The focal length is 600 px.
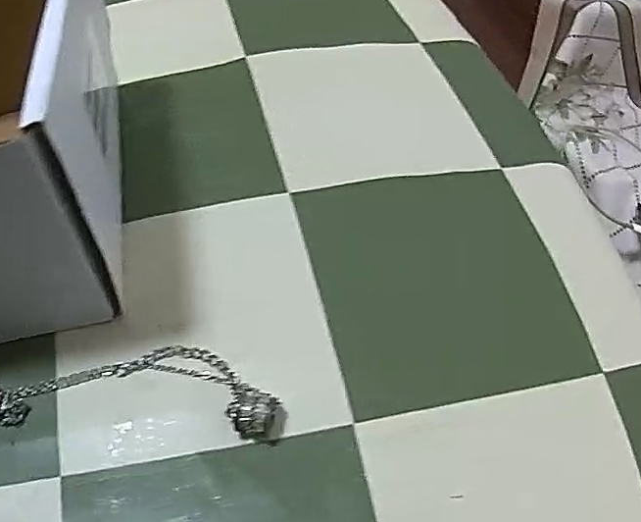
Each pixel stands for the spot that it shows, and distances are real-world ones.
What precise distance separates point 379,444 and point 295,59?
166 mm

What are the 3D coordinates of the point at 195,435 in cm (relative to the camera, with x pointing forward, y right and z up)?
(14.6, -3.1, -4.4)

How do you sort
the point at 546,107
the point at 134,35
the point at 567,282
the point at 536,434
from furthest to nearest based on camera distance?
the point at 546,107 → the point at 134,35 → the point at 567,282 → the point at 536,434

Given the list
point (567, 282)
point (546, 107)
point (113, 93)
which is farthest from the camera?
point (546, 107)

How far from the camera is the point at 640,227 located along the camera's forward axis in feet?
1.705

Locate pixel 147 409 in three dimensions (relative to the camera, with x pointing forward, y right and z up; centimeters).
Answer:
(15.0, -4.5, -3.8)

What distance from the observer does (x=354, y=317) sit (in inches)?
6.65

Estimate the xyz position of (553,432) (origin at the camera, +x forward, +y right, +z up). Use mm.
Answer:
(150, 64, -42)

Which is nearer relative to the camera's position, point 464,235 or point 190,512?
point 190,512

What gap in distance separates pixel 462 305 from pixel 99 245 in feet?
0.332

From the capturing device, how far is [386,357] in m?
0.162

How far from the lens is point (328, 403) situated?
15.2cm

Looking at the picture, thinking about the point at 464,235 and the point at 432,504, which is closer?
the point at 432,504

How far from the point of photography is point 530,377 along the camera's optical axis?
6.30 inches

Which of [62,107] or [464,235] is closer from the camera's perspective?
[62,107]

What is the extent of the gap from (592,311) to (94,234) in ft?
0.474

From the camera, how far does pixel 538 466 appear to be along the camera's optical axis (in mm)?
144

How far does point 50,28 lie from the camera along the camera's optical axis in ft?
0.438

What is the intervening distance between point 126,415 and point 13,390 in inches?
1.43

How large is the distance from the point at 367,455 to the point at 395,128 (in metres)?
0.124

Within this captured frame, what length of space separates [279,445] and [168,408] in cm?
3.1

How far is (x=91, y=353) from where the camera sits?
0.522 ft

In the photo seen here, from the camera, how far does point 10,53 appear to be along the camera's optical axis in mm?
208
